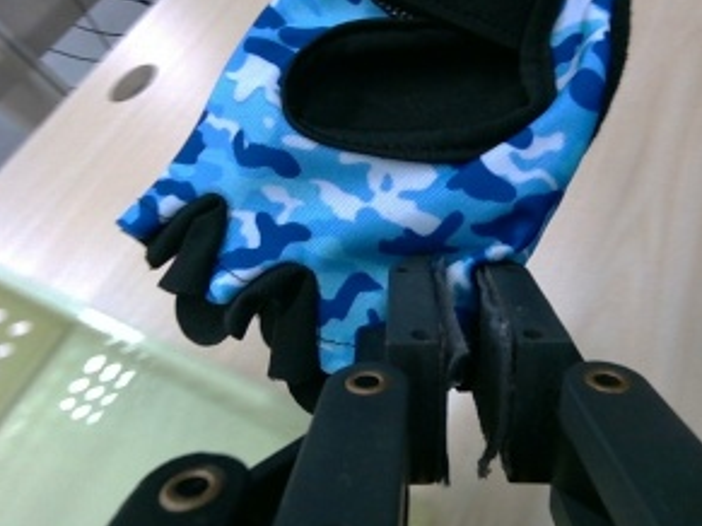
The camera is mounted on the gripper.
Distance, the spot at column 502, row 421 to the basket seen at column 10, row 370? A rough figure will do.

approximately 343 mm

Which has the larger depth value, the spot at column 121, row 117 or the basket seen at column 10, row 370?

the spot at column 121, row 117

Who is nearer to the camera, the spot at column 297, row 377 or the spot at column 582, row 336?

the spot at column 297, row 377

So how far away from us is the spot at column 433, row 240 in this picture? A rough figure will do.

approximately 92 mm

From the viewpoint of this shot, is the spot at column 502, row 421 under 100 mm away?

yes

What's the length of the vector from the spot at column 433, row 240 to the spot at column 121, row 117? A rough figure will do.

approximately 441 mm

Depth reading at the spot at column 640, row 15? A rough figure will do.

approximately 285 mm

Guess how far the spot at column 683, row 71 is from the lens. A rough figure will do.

approximately 254 mm

